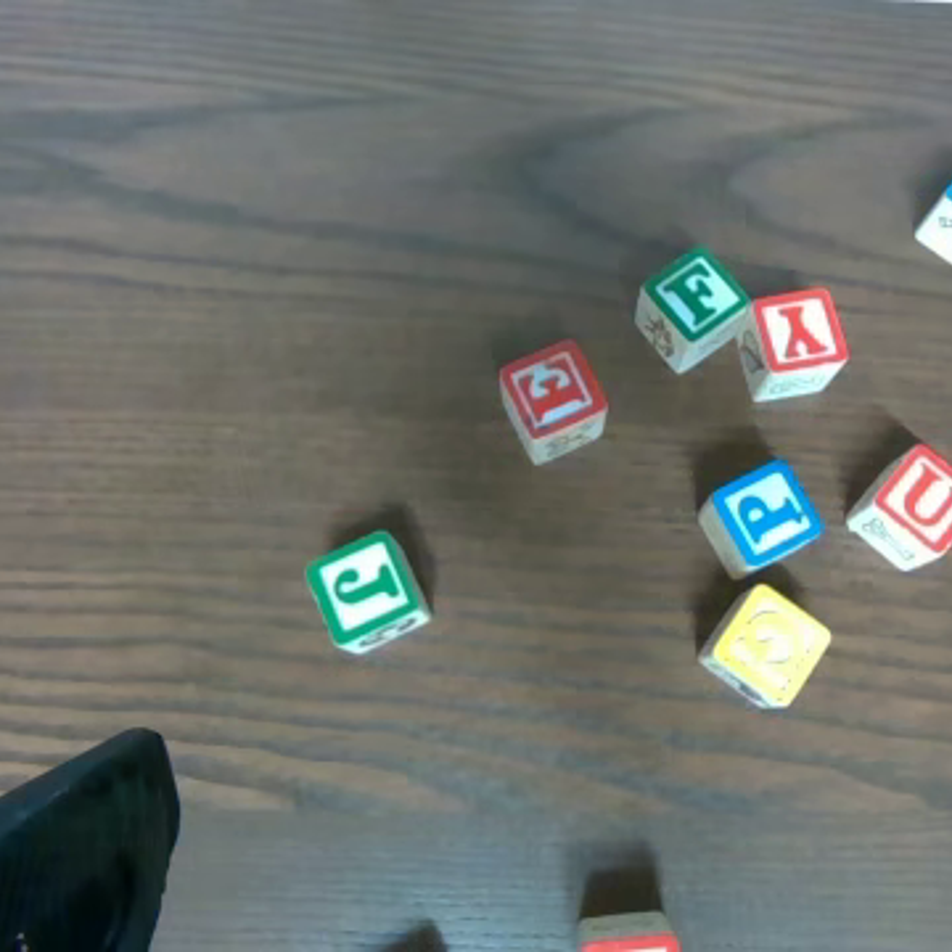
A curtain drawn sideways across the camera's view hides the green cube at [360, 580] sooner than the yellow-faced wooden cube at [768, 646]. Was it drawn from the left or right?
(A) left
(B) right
A
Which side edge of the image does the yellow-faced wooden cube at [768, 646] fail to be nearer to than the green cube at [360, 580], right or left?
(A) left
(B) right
A
